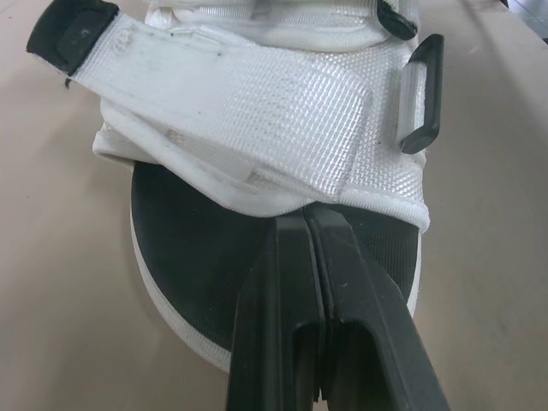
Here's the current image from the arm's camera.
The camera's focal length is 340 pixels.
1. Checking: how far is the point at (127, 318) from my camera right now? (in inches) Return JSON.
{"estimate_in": 4.0}
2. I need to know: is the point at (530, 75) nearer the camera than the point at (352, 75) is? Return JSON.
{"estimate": false}
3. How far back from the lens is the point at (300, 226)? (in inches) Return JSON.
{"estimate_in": 3.1}
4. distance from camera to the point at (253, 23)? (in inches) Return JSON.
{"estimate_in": 4.3}
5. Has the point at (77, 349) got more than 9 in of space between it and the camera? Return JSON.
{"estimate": false}
